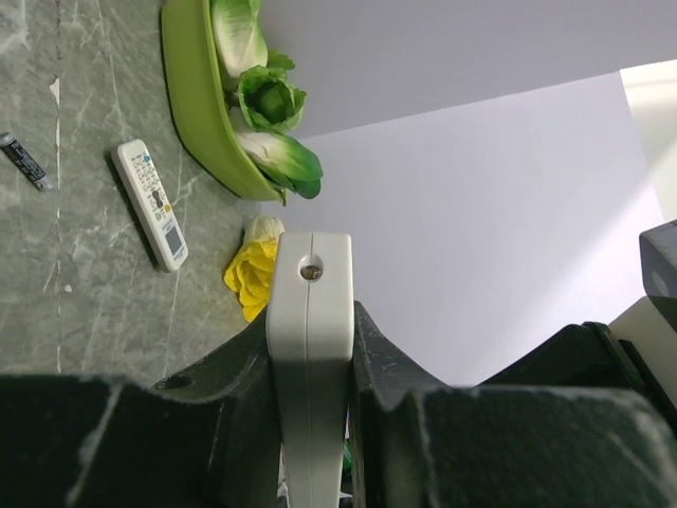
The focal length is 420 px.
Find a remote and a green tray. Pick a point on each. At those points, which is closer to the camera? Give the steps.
Remote: pixel (132, 159), depth ~ 38.2 cm
Green tray: pixel (191, 64), depth ~ 52.2 cm
Comparison: 38.2 < 52.2
Closer: remote
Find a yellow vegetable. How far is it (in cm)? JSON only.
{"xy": [248, 275], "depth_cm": 66.4}
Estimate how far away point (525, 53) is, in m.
0.849
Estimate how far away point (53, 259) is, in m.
0.291
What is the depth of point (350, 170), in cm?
98.2
